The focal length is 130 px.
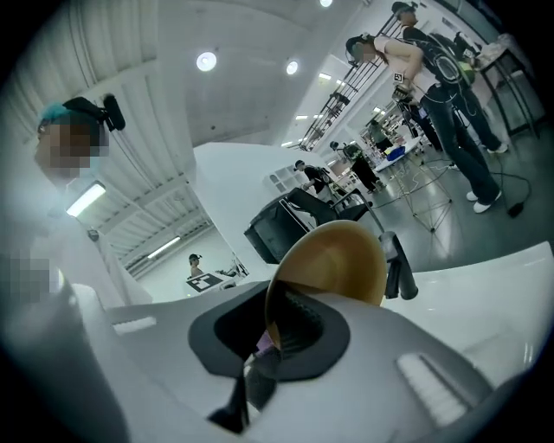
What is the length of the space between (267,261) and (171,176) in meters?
2.245

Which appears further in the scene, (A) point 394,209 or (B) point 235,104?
(B) point 235,104

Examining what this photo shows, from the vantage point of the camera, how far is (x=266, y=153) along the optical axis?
11.296ft

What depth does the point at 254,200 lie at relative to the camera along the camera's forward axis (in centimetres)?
277.3

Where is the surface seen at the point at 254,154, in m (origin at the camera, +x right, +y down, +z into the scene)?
(-0.508, -1.675, 3.305)

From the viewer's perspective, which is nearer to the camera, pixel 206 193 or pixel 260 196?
pixel 206 193

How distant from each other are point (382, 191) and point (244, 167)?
3.165 metres

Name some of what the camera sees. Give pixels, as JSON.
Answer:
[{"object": "bowl", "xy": [340, 260]}]

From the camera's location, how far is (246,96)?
4062 millimetres

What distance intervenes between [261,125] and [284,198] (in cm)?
657.2

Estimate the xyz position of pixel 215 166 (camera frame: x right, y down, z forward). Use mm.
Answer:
(-1345, -1150, 2749)

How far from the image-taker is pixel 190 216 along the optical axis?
3.451 meters

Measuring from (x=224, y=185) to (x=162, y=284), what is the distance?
4.385m

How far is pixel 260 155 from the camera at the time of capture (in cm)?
335.2

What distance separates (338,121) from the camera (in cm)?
421.0

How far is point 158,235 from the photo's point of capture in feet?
9.952

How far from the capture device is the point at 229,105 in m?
4.067

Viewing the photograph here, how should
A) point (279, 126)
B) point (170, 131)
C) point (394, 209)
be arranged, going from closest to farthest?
point (170, 131), point (394, 209), point (279, 126)
